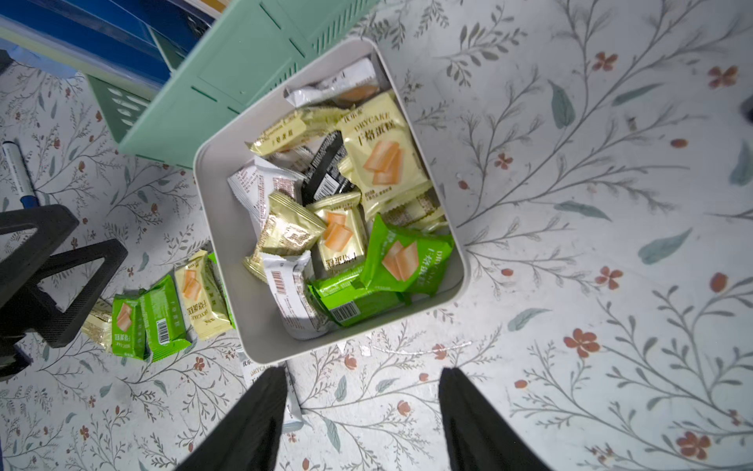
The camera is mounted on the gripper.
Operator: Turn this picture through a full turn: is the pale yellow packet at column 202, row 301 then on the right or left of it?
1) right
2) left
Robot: 2)
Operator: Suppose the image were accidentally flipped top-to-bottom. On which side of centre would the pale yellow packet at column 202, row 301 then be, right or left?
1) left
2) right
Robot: 1)
